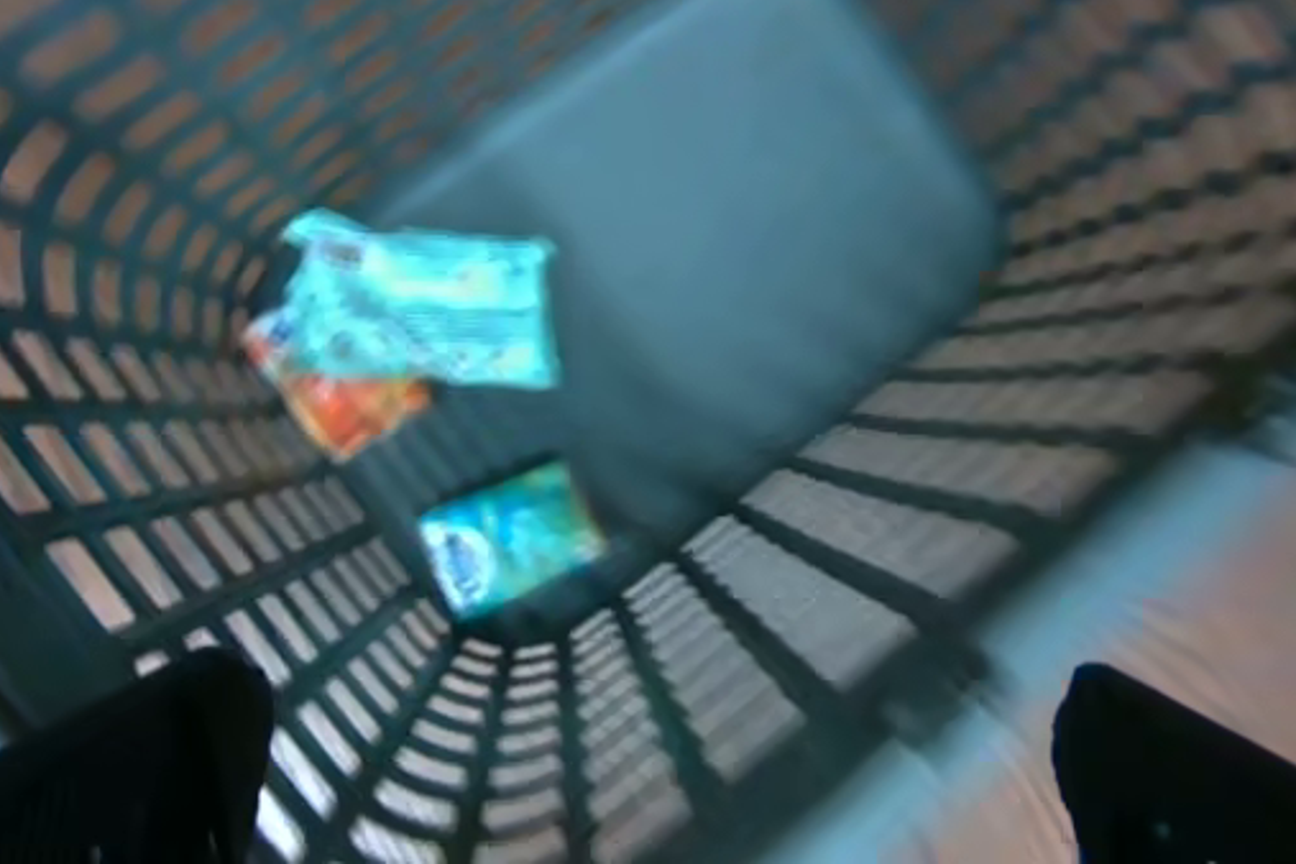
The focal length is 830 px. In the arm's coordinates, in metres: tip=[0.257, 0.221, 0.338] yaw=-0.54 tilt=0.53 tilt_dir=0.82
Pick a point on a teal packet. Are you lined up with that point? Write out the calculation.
Teal packet: at (512, 535)
Spot straight below the gripper: (574, 518)
Gap right in the image ≈ -0.028 m
Gap up in the image ≈ -0.008 m
Image right, in the arm's axes = (cos(yaw), sin(yaw)) = (cos(-0.54), sin(-0.54)) = (0.858, -0.514)
Image up, in the arm's axes = (-sin(yaw), cos(yaw)) = (0.514, 0.858)
Move = gap right · image right + gap up · image up = -0.028 · (0.858, -0.514) + (-0.008) · (0.514, 0.858) = (-0.028, 0.008) m
New position = tip + move = (0.257, 0.221) + (-0.028, 0.008) = (0.229, 0.229) m
Length of the move = √((-0.028)² + 0.008²) = 0.029 m
Lined up (within 0.02 m)? 0.029 ≥ 0.02, so no
